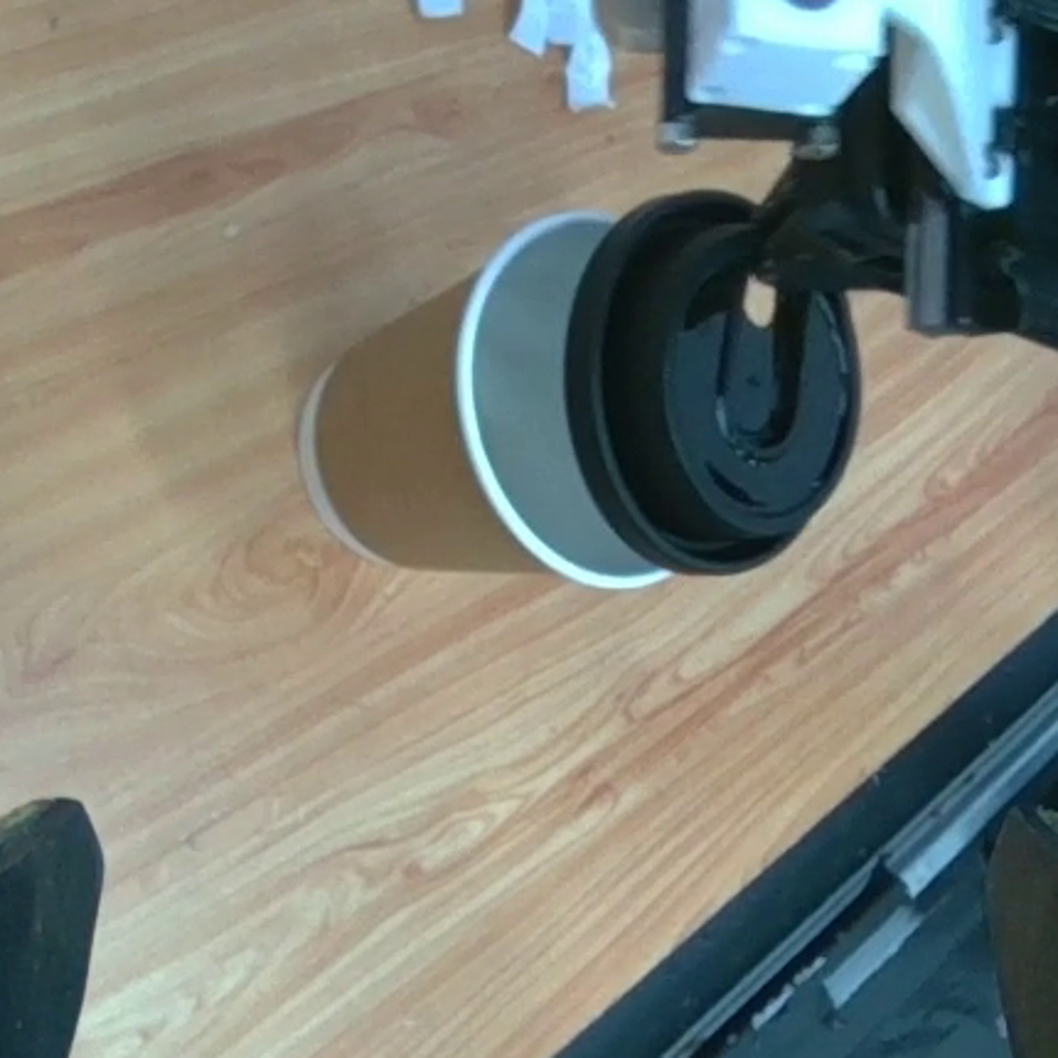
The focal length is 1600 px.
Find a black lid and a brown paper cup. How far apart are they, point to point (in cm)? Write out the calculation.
Black lid: at (717, 397), depth: about 35.3 cm
Brown paper cup: at (434, 426), depth: about 36.5 cm
Offset in the image plane: about 6.3 cm
Depth offset = 36.5 - 35.3 = 1.2 cm
Straight-line distance = sqrt(offset in the image plane^2 + depth offset^2) = sqrt(6.3^2 + 1.2^2) = 6.4 cm
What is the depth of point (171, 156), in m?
0.408
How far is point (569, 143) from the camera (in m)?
0.497
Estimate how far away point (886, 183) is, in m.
0.244
